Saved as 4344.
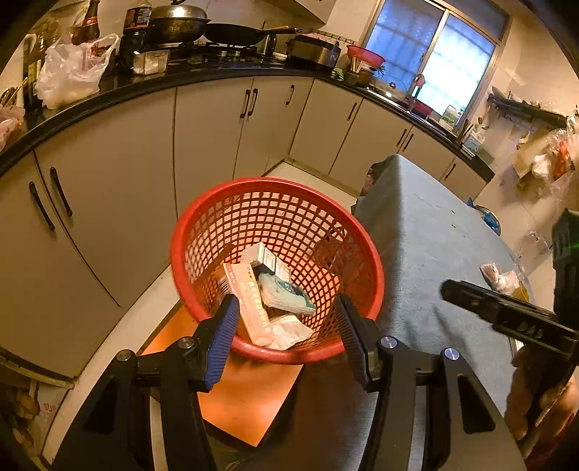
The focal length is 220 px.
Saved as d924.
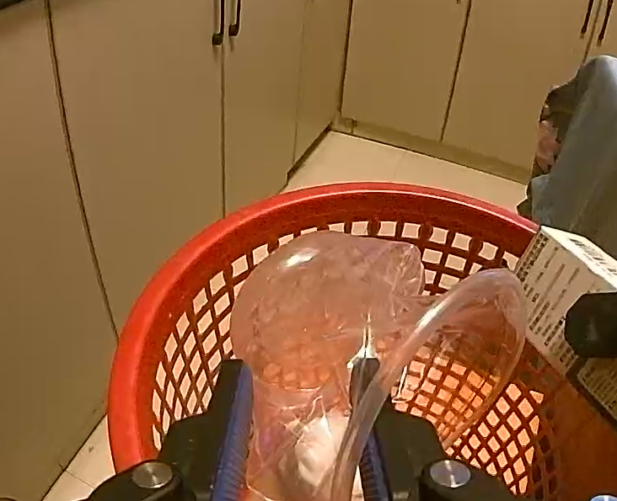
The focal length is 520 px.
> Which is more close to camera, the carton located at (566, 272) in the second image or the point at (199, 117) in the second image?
the carton located at (566, 272) in the second image
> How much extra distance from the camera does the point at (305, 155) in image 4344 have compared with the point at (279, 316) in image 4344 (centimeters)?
135.8 cm
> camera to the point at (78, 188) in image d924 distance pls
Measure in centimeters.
64.5 cm
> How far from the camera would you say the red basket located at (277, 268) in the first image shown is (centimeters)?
31.4 cm
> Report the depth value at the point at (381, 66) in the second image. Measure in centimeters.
156.2 cm
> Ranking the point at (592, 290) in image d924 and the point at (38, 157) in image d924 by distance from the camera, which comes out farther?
the point at (38, 157) in image d924
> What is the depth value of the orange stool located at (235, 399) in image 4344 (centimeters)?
24.6 cm
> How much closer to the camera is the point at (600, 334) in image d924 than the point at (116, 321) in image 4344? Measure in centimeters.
50.8 cm
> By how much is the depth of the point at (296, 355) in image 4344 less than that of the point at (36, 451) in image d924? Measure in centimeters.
55.3 cm
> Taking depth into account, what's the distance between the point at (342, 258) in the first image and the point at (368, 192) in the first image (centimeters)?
42.8 cm
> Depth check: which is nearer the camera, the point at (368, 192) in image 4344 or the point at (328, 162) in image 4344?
the point at (368, 192) in image 4344
